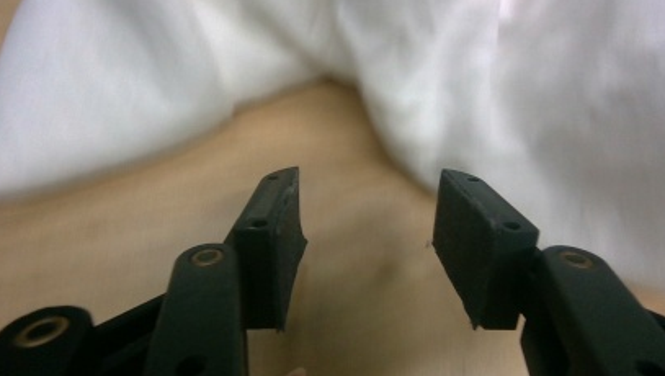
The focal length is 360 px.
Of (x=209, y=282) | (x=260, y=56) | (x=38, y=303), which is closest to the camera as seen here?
(x=209, y=282)

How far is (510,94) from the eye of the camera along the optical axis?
0.477ft

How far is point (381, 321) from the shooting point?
111mm

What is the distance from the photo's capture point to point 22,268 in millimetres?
109

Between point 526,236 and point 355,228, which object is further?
point 355,228

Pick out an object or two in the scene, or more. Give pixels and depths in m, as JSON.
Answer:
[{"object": "garment", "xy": [513, 97], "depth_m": 0.145}]

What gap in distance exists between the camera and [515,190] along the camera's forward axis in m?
0.131

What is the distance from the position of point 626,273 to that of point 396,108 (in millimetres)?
96

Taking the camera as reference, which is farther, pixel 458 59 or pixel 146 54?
pixel 458 59

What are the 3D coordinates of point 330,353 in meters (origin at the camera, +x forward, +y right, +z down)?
(0.106, 0.000, 0.050)

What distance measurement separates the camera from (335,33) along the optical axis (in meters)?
0.133

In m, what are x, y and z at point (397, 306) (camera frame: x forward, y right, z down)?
(0.114, 0.021, 0.038)

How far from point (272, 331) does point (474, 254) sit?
0.211ft

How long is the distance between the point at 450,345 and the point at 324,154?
79 millimetres

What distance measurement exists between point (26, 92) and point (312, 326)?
11.2 cm

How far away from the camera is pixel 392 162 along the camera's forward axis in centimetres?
13.9

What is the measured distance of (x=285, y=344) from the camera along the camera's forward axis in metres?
0.106

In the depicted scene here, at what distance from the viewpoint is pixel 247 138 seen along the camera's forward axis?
138 mm
